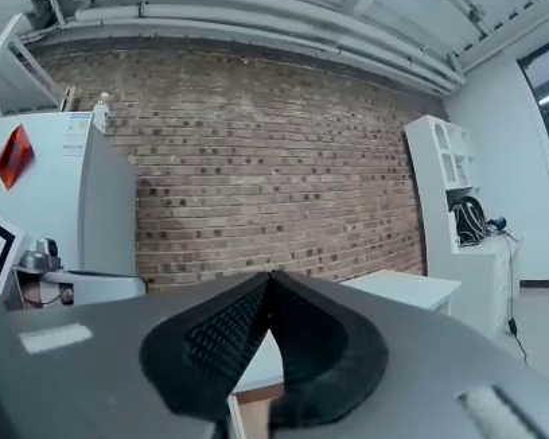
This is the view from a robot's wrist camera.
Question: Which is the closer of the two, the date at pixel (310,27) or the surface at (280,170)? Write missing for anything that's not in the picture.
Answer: missing

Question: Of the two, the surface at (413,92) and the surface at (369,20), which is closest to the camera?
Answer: surface at (369,20)

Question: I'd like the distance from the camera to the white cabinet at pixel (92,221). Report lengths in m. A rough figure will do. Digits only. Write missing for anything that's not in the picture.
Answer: 0.5

